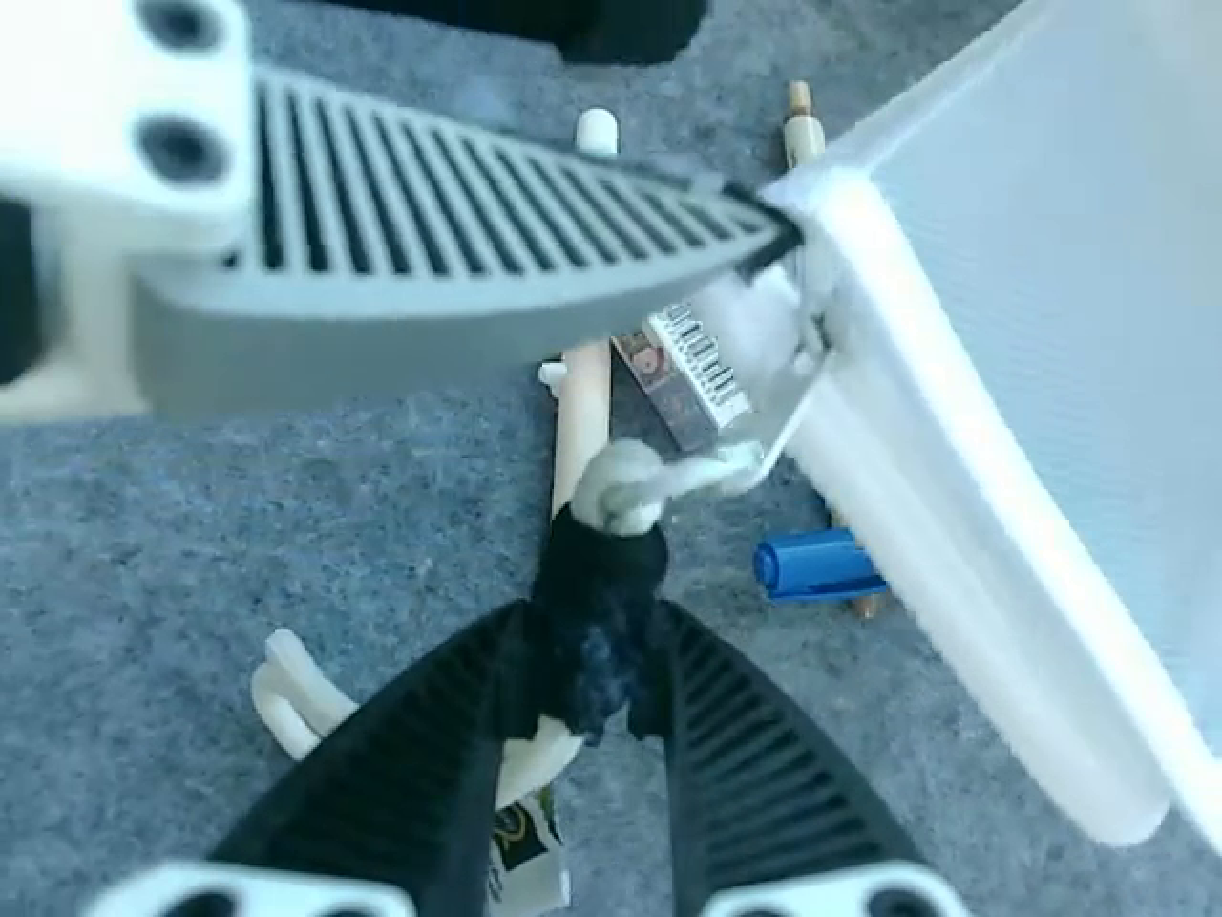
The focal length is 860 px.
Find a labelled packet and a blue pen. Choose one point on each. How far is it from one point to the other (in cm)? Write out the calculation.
Labelled packet: pixel (686, 365), depth ≈ 19.0 cm
Blue pen: pixel (820, 566), depth ≈ 18.0 cm
Offset in the image plane ≈ 5.1 cm
Depth offset = 19.0 - 18.0 = 1.0 cm
Total distance = √(offset in the image plane² + depth offset²) = √(5.1² + 1.0²) = 5.2 cm
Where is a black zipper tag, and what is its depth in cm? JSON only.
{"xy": [596, 595], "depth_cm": 11.7}
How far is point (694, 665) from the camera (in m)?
0.110
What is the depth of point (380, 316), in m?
0.069
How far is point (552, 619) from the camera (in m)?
0.119
